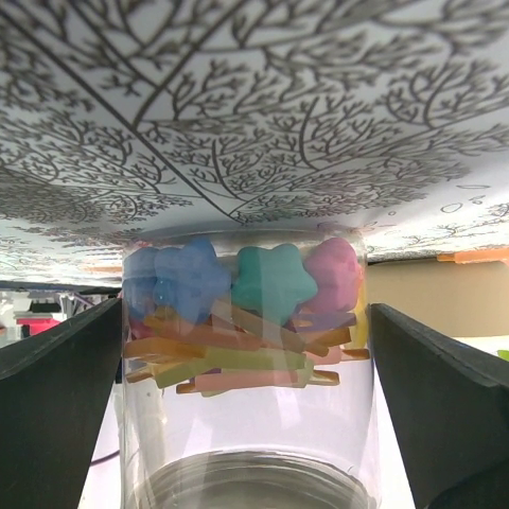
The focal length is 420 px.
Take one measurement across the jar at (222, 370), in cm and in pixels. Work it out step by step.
Real size ≈ 7.7 cm
Opposite edges: (124, 370), (372, 370)
Size in pixels = 372 − 124 = 248 px
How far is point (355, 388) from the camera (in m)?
0.124
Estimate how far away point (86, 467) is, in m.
0.116
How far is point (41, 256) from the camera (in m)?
0.173
